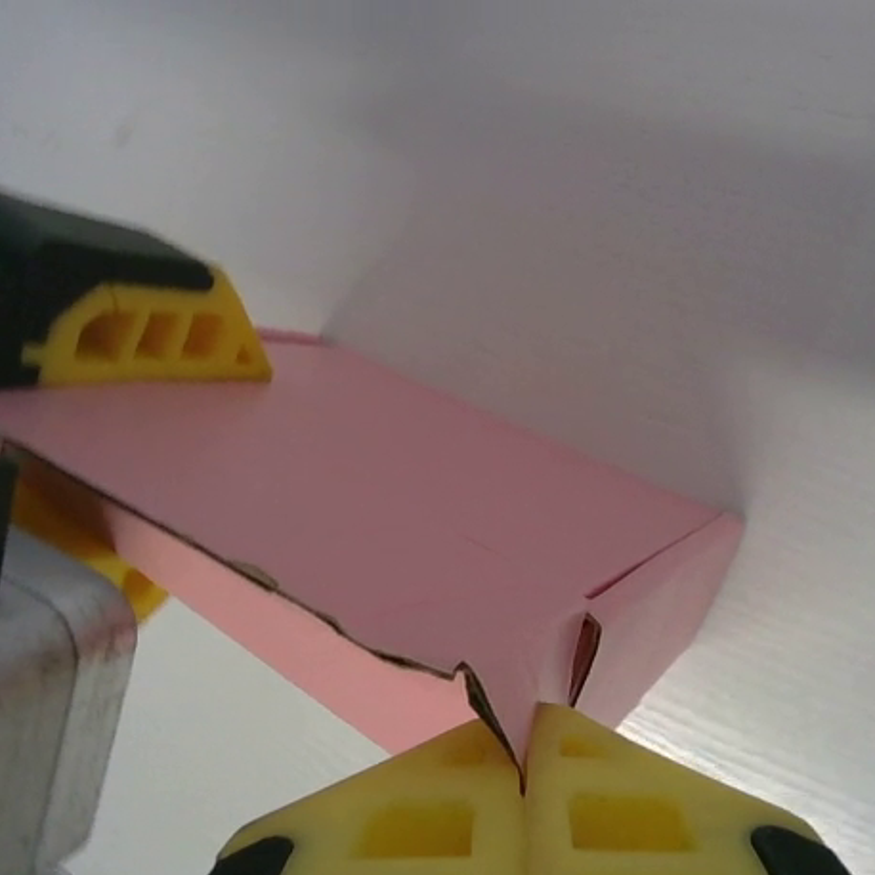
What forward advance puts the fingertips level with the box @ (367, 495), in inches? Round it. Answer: 2 in.
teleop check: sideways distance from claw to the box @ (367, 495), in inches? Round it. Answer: 1 in to the left.
